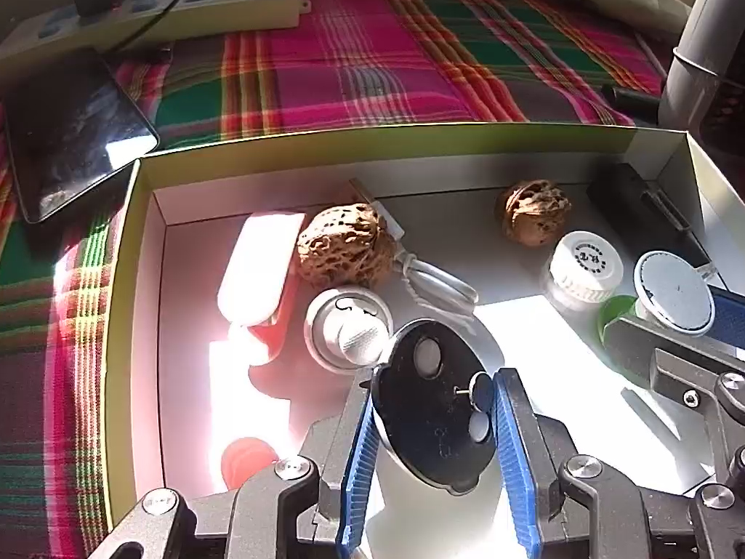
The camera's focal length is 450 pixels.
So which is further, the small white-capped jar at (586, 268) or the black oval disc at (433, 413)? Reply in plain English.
Of the small white-capped jar at (586, 268) and the black oval disc at (433, 413), the more distant from the viewpoint is the small white-capped jar.
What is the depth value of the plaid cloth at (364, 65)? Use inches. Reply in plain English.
Measured from the camera, the plaid cloth at (364, 65) is 9.5 inches away.
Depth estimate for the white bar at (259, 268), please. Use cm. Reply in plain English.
The distance between the lens and the white bar at (259, 268) is 11.9 centimetres.
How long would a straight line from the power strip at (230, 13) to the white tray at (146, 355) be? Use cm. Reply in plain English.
The vector from the power strip at (230, 13) to the white tray at (146, 355) has a length of 23.7 centimetres.
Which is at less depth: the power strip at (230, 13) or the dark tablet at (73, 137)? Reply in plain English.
Depth-wise, of the power strip at (230, 13) and the dark tablet at (73, 137), the nearer is the dark tablet.
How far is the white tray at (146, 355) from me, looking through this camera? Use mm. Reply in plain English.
The range from the camera to the white tray at (146, 355) is 110 millimetres.
